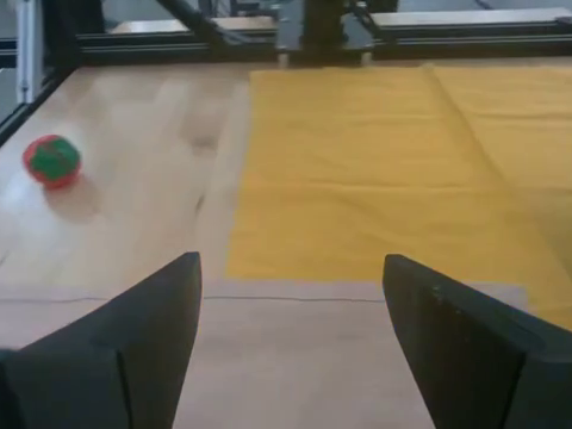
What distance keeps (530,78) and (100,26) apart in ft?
1.881

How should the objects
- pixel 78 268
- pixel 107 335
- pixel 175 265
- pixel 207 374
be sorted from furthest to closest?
pixel 78 268
pixel 207 374
pixel 175 265
pixel 107 335

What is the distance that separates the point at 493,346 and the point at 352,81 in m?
0.439

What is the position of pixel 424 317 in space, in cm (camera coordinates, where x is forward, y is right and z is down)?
(8.9, 3.1, 2.3)

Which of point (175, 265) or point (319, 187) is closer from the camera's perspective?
point (175, 265)

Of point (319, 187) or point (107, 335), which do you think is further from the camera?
point (319, 187)

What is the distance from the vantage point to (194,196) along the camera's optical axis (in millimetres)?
323

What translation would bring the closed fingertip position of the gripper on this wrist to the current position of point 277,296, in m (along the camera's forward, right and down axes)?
(0.141, -0.009, 0.035)

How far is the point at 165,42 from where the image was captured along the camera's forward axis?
52.9cm

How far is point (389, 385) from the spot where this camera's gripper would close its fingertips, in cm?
13.9

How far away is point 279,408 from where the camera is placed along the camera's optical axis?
20.6cm

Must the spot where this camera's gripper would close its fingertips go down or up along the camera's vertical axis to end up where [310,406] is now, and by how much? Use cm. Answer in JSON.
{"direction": "down", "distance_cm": 8.4}

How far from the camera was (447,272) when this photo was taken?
26.5cm

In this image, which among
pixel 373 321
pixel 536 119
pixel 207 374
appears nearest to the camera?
pixel 207 374

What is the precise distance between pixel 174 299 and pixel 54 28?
557 mm

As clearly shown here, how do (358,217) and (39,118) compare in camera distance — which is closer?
(358,217)

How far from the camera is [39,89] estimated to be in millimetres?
459

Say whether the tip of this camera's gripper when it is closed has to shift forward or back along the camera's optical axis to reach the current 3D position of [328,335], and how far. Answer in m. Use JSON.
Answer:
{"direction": "forward", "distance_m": 0.122}

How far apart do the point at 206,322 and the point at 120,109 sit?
0.306 meters

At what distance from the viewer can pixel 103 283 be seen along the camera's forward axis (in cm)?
25.8

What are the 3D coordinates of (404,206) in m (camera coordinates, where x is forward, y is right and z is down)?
(0.311, 0.092, -0.006)

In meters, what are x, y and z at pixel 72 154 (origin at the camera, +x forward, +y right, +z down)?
(0.323, -0.186, -0.052)

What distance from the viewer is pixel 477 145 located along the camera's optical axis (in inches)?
14.50

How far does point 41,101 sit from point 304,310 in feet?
1.403

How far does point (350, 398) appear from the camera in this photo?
20.9 cm

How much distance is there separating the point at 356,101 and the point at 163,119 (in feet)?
0.696

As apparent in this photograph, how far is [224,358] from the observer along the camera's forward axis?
22.4 cm
